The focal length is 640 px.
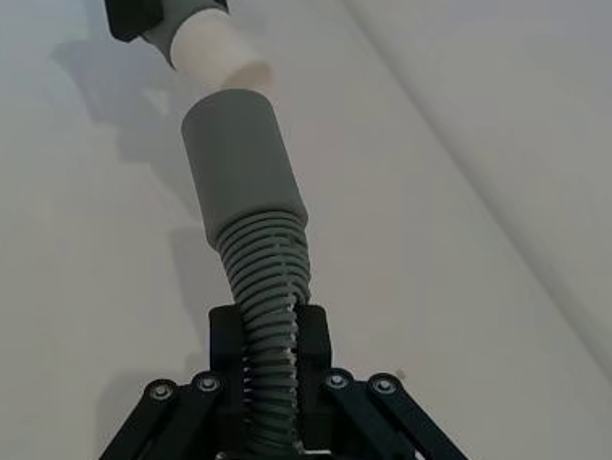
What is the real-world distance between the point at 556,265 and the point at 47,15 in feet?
1.35

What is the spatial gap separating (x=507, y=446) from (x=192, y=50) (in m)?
0.27

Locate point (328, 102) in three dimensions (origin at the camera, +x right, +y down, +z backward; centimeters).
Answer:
(1.7, -10.2, -51.6)

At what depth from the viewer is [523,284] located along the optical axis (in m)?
0.48

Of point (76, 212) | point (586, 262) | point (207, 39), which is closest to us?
point (207, 39)

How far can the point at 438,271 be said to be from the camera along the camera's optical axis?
438 millimetres

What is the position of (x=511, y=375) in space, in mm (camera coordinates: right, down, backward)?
(123, 88, -394)

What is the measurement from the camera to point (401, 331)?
37.2 cm

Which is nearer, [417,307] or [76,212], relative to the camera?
[76,212]

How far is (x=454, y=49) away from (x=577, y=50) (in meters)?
0.12

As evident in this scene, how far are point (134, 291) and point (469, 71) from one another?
42.0 cm

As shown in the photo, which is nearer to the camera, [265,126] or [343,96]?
[265,126]

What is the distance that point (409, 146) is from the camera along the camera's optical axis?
0.53 m

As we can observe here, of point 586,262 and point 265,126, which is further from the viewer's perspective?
point 586,262

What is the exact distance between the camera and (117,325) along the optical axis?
0.26 meters

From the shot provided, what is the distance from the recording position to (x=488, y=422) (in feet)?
1.16

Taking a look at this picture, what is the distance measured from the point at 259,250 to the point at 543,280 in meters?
0.41

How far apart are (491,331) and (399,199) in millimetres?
117

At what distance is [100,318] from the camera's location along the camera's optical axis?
0.839 feet

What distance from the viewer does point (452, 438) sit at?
32.9 cm

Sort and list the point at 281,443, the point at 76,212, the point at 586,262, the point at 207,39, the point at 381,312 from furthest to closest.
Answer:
the point at 586,262 → the point at 381,312 → the point at 76,212 → the point at 207,39 → the point at 281,443

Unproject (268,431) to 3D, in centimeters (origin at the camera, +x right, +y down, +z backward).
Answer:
(-0.9, 5.0, -15.5)

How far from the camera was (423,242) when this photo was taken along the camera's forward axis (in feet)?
1.49
